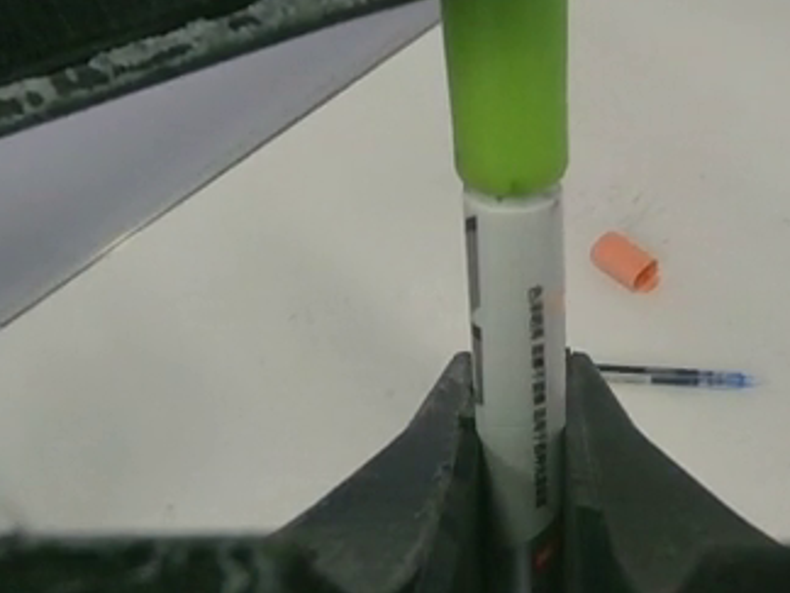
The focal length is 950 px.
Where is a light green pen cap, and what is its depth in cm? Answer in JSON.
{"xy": [508, 25], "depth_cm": 8.7}
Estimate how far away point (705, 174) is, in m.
0.648
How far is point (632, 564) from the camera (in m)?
0.068
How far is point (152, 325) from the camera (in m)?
0.650
